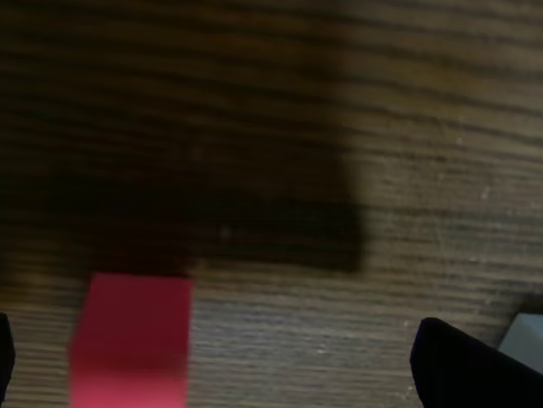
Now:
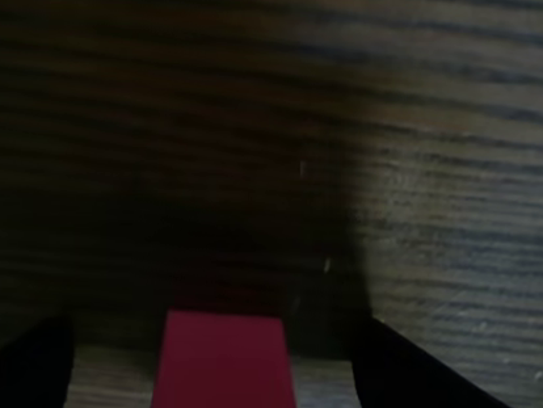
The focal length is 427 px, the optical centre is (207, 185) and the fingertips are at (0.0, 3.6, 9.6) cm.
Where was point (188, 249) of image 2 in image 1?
[109, 218]
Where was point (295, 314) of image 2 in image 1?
[204, 272]
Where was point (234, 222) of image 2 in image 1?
[146, 196]
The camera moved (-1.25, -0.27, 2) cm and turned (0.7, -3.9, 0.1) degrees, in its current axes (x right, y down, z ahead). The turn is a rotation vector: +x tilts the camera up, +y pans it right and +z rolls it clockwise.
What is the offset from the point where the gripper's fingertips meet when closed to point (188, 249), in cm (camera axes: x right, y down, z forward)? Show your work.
In image 1: (109, 218)
Lens distortion: small
Corrected for the turn = (109, 218) rotated by (-0.7, 3.9, -0.1) degrees = (139, 223)
Shift in x = 139 - 188 = -49 px
Pixels from centre = 139 - 207 = -68 px
Depth = (focal length × move right - pixels from centre × move ahead) / shift = (427 × (-1.25) - (-68) × 2) / (-49) = (-533.75 - (-136)) / (-49) = -397.75 / (-49) = 8.1 cm
Right of the camera = (x - centre x) × depth / focal length = (188 - 207) × 8.1 / 427 = -0.4 cm
Down from the camera = (y - centre y) × depth / focal length = (249 - 185) × 8.1 / 427 = 1.2 cm
Offset = (right, down, depth) - fingertips = (-0.4, 1.2, 8.1) - (0.0, 3.6, 9.6) = (-0.4, -2.4, -1.5) cm
Between the fingers? no
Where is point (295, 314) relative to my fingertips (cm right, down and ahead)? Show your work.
In image 1: (204, 272)
Lens distortion: small
Corrected for the turn = (204, 272) rotated by (-0.7, 3.9, -0.1) degrees = (233, 278)
Shift in x = 233 - 295 = -62 px
Pixels from centre = 233 - 207 = 26 px
Depth = (focal length × move right - pixels from centre × move ahead) / shift = (427 × (-1.25) - 26 × 2) / (-62) = (-533.75 - 52) / (-62) = -585.75 / (-62) = 9.4 cm
Right of the camera = (x - centre x) × depth / focal length = (295 - 207) × 9.4 / 427 = 1.9 cm
Down from the camera = (y - centre y) × depth / focal length = (314 - 185) × 9.4 / 427 = 2.8 cm
Offset = (right, down, depth) - fingertips = (1.9, 2.8, 9.4) - (0.0, 3.6, 9.6) = (1.9, -0.8, -0.2) cm
Between the fingers? yes
